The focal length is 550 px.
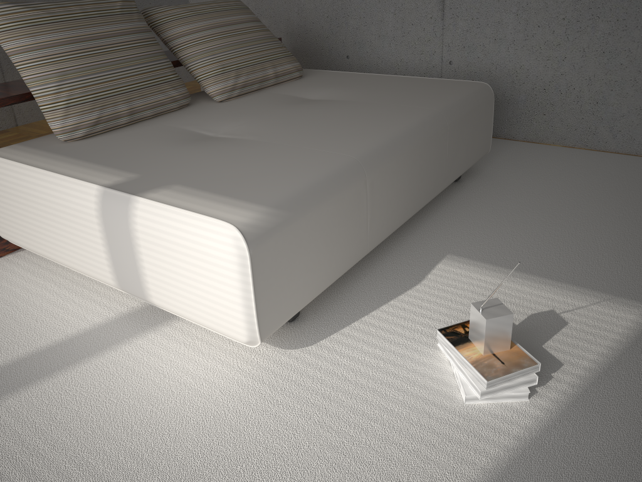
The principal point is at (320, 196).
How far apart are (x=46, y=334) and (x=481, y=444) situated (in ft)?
5.06

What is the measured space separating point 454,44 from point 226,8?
5.18 feet

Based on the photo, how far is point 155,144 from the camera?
239 cm

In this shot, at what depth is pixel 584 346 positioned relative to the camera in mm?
1814

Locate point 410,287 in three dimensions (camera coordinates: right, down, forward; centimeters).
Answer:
(36, 36, 220)

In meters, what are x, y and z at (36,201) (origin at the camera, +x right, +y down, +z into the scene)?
(-1.13, 0.02, 2.20)

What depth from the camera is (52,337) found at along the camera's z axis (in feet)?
6.60

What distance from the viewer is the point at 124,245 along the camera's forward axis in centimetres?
194

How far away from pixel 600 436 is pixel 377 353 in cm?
67

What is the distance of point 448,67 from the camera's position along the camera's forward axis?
3.93 metres

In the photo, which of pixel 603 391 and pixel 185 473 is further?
pixel 603 391

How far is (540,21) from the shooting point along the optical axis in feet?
11.4

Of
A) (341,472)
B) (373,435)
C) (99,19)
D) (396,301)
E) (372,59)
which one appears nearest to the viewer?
(341,472)

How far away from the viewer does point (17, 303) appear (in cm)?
224

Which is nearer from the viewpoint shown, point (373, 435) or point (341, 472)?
point (341, 472)

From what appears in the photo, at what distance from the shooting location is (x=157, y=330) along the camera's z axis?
202 cm

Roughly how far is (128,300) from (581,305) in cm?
173

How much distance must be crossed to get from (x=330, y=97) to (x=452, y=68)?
1.27m

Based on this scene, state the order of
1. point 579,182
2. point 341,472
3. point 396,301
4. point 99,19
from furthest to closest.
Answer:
point 579,182
point 99,19
point 396,301
point 341,472

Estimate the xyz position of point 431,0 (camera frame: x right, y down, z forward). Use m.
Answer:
(0.76, -1.36, 3.83)

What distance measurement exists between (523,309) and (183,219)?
1248 mm

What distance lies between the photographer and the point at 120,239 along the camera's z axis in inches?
76.1

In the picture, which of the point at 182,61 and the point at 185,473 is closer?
the point at 185,473
